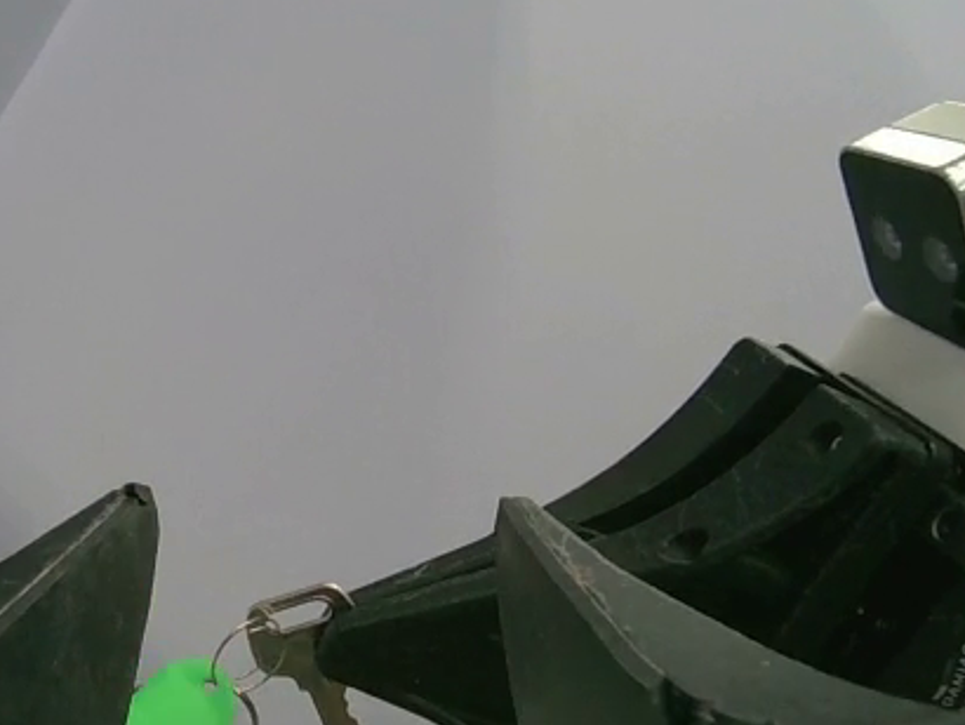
> Which half of the picture (left or right) would you mask so that the key at (278, 648) stays visible?
Right.
> Seen through the back of a slide of this image, which side holds the key at (278, 648), left or right?
Right.
> A hand reaching in from which edge of the photo is less likely to knock the green plastic tag at (180, 719), left or right?
Right.
